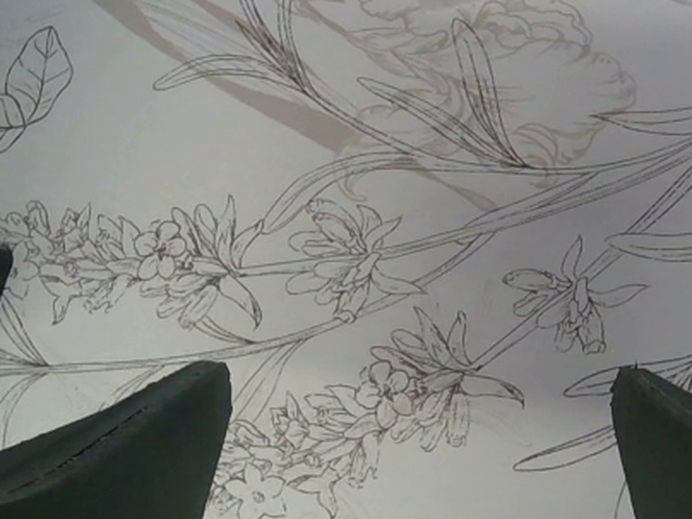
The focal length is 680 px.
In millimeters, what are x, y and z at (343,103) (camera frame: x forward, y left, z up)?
(255, 0, 58)

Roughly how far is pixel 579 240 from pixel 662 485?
12.1 cm

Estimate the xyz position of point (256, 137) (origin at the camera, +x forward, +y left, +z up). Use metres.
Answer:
(0.262, 0.033, 0.045)

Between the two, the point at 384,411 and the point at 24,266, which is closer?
the point at 384,411

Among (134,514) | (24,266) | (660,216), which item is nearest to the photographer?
(134,514)

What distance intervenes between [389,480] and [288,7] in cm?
18.1

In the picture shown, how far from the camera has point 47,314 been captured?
0.270 m

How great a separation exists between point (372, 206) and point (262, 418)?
8.4cm

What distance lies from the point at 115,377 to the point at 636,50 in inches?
8.73

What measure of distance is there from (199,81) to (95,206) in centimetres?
6.3

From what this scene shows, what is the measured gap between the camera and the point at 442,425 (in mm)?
221

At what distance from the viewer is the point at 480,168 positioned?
23.6 cm

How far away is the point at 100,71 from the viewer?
0.286 metres

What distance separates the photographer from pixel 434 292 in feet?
0.760

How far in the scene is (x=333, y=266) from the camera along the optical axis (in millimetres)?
243

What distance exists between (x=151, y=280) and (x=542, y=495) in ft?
0.526

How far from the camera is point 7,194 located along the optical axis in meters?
0.285

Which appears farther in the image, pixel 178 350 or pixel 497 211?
pixel 178 350

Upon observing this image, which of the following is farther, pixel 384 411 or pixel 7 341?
pixel 7 341

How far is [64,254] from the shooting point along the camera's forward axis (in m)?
0.273

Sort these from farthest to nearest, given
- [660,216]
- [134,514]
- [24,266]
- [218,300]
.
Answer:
1. [24,266]
2. [218,300]
3. [660,216]
4. [134,514]

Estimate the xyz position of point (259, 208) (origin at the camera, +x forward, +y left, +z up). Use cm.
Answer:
(25.6, 3.1, 1.9)

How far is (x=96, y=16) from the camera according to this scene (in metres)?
0.292
